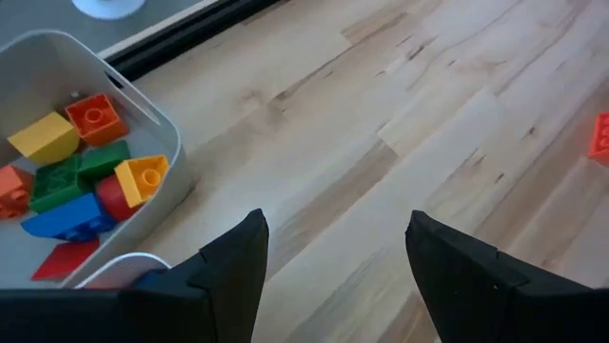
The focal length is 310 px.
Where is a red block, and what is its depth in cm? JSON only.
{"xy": [108, 191], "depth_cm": 23.5}
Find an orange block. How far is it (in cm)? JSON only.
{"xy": [100, 125], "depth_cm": 25.2}
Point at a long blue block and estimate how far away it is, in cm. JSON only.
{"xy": [72, 223], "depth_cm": 21.8}
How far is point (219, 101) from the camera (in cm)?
30.2
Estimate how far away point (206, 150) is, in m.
0.28
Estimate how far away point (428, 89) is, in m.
0.34
